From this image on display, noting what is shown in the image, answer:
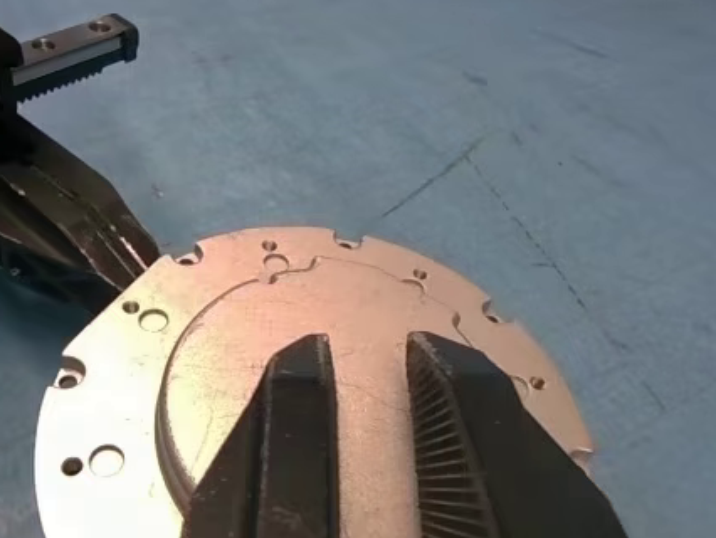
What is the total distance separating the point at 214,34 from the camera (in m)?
0.306

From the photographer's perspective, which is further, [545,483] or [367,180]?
[367,180]

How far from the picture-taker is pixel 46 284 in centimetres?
15.3

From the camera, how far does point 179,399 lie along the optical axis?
0.325 ft

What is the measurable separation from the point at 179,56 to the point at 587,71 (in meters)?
0.184

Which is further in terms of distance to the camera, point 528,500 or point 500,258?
point 500,258

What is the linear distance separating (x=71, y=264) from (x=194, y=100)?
13.7 centimetres

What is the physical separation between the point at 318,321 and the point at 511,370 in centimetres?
3.5

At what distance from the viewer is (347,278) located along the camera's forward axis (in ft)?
0.404

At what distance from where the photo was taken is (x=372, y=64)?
297 millimetres

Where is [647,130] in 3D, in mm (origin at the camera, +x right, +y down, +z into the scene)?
(116, -56, 280)

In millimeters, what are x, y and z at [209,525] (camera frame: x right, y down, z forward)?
(-15, 26, 64)

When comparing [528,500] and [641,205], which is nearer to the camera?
[528,500]

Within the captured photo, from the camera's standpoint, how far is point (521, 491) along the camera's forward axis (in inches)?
2.66

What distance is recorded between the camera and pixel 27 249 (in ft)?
0.476

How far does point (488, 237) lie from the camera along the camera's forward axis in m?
0.221

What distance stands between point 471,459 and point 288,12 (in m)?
0.299

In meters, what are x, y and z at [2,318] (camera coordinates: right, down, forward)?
(-0.098, 0.014, 0.174)

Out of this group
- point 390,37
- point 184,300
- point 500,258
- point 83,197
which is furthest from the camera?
point 390,37

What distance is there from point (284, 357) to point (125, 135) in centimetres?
17.7

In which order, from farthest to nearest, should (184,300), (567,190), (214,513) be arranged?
1. (567,190)
2. (184,300)
3. (214,513)

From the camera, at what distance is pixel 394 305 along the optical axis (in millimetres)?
121

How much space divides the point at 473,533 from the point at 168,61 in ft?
0.863
